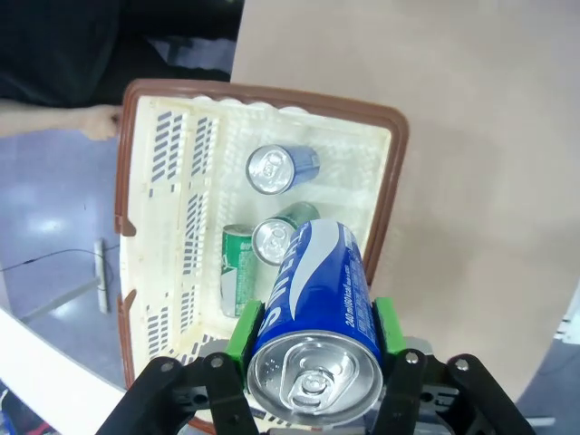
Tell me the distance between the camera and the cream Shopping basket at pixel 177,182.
Roughly 385 mm from the viewpoint.
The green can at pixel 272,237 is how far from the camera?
That's 338 mm.
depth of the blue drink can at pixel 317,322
Maybe 104 mm.
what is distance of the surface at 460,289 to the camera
Estimated at 422 mm.
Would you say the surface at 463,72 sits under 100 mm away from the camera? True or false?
false
